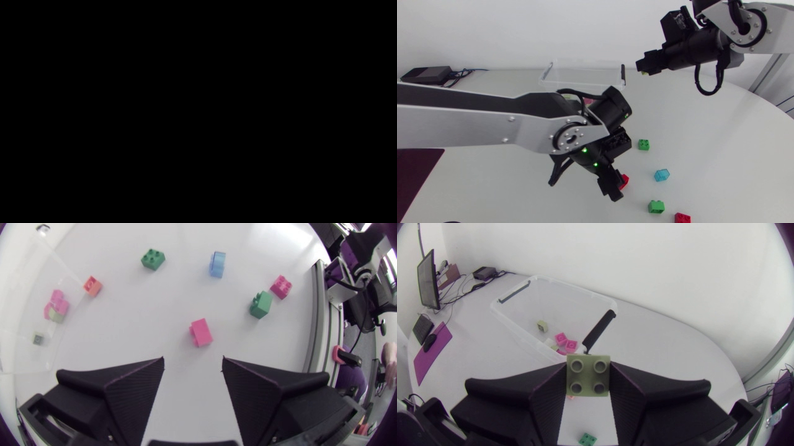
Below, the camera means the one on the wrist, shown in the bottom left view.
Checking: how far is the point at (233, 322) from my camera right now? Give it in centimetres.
Approx. 21.0 cm
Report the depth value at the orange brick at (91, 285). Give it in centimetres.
Approx. 21.4 cm
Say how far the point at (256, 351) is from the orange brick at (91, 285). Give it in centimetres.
Approx. 31.5 cm
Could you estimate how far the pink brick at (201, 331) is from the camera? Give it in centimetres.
Approx. 17.6 cm
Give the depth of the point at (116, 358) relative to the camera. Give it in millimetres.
Approx. 200 mm
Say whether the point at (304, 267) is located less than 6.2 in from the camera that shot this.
No
